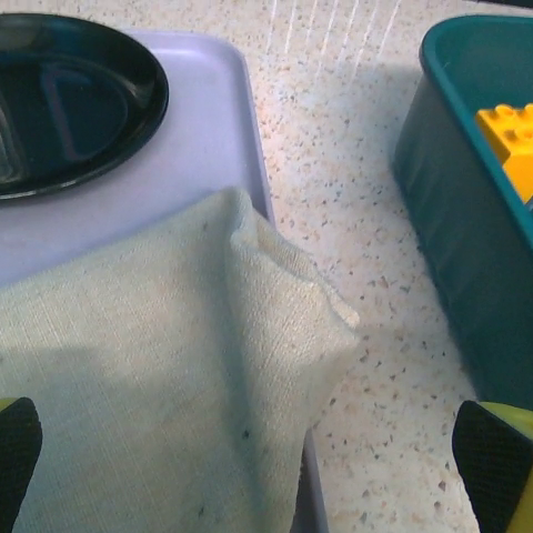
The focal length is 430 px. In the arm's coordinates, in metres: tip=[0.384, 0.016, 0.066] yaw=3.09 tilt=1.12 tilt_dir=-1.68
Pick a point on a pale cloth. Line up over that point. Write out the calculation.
Pale cloth: at (140, 376)
Going straight down, the gripper lands at: (233, 457)
Gap right in the picture ≈ -0.028 m
Gap up in the picture ≈ 0.023 m
Picture right, in the arm's axes = (cos(yaw), sin(yaw)) = (cos(3.09), sin(3.09)) = (-0.999, 0.052)
Picture up, in the arm's axes = (-sin(yaw), cos(yaw)) = (-0.052, -0.999)
Move = gap right × picture right + gap up × picture up = -0.028 × (-0.999, 0.052) + 0.023 × (-0.052, -0.999) = (0.027, -0.024) m
Target = tip + move = (0.384, 0.016) + (0.027, -0.024) = (0.411, -0.008) m
Distance to move = √(0.027² + (-0.024)²) = 0.036 m
Lined up to begin with (within 0.02 m)? 0.036 ≥ 0.02, so no
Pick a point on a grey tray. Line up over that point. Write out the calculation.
Grey tray: at (207, 144)
Going straight down, the gripper lands at: (233, 457)
Gap right in the picture ≈ -0.015 m
Gap up in the picture ≈ 0.159 m
Picture right, in the arm's axes = (cos(yaw), sin(yaw)) = (cos(3.09), sin(3.09)) = (-0.999, 0.052)
Picture up, in the arm's axes = (-sin(yaw), cos(yaw)) = (-0.052, -0.999)
Move = gap right × picture right + gap up × picture up = -0.015 × (-0.999, 0.052) + 0.159 × (-0.052, -0.999) = (0.007, -0.160) m
Target = tip + move = (0.384, 0.016) + (0.007, -0.160) = (0.391, -0.144) m
Distance to move = √(0.007² + (-0.160)²) = 0.160 m
Lined up to begin with (within 0.02 m)? 0.160 ≥ 0.02, so no
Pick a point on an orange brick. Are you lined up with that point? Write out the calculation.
Orange brick: at (523, 139)
Going straight down, the gripper lands at: (233, 457)
Gap right in the picture ≈ 0.126 m
Gap up in the picture ≈ 0.134 m
Picture right, in the arm's axes = (cos(yaw), sin(yaw)) = (cos(3.09), sin(3.09)) = (-0.999, 0.052)
Picture up, in the arm's axes = (-sin(yaw), cos(yaw)) = (-0.052, -0.999)
Move = gap right × picture right + gap up × picture up = 0.126 × (-0.999, 0.052) + 0.134 × (-0.052, -0.999) = (-0.133, -0.127) m
Target = tip + move = (0.384, 0.016) + (-0.133, -0.127) = (0.251, -0.111) m
Distance to move = √((-0.133)² + (-0.127)²) = 0.184 m
Lined up (within 0.02 m)? 0.184 ≥ 0.02, so no
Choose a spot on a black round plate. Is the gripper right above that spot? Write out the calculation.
Black round plate: at (7, 100)
Going straight down, the gripper lands at: (233, 457)
Gap right in the picture ≈ -0.120 m
Gap up in the picture ≈ 0.171 m
Picture right, in the arm's axes = (cos(yaw), sin(yaw)) = (cos(3.09), sin(3.09)) = (-0.999, 0.052)
Picture up, in the arm's axes = (-sin(yaw), cos(yaw)) = (-0.052, -0.999)
Move = gap right × picture right + gap up × picture up = -0.120 × (-0.999, 0.052) + 0.171 × (-0.052, -0.999) = (0.111, -0.177) m
Target = tip + move = (0.384, 0.016) + (0.111, -0.177) = (0.495, -0.161) m
Distance to move = √(0.111² + (-0.177)²) = 0.209 m
Lined up (within 0.02 m)? 0.209 ≥ 0.02, so no
